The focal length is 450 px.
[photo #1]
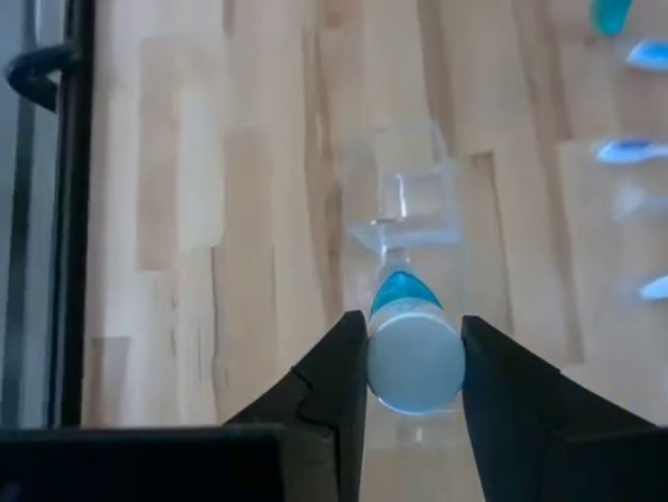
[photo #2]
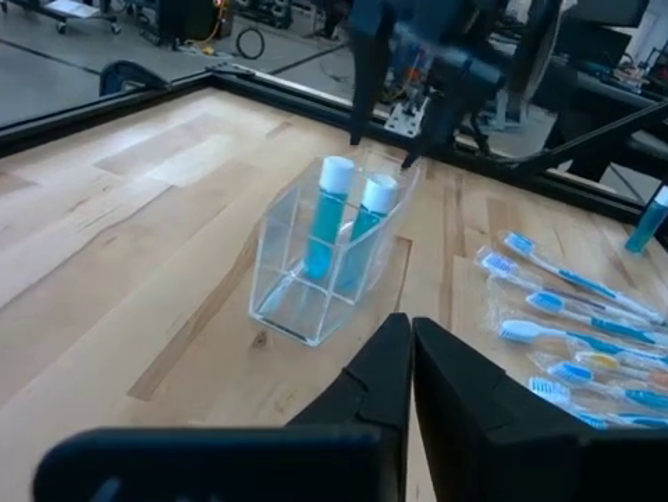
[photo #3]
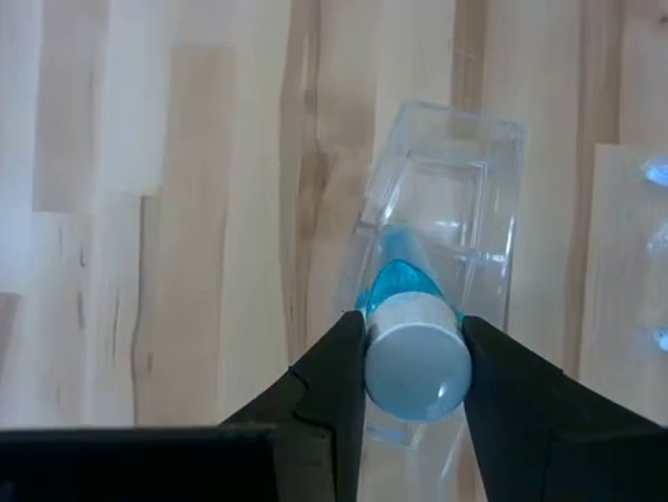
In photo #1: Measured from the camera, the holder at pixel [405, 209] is 383mm away.
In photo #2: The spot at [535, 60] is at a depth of 292mm.
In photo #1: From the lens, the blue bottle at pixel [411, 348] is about 93mm away.
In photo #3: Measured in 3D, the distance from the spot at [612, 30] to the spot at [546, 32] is 39mm.
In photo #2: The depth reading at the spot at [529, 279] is 477mm.
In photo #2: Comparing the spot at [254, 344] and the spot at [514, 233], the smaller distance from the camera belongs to the spot at [254, 344].
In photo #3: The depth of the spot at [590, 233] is 242mm.
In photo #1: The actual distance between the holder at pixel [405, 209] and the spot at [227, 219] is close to 175mm.
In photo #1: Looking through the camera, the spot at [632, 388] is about 294mm away.
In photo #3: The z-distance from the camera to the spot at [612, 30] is 245mm.
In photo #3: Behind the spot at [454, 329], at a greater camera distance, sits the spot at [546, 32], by 158mm.
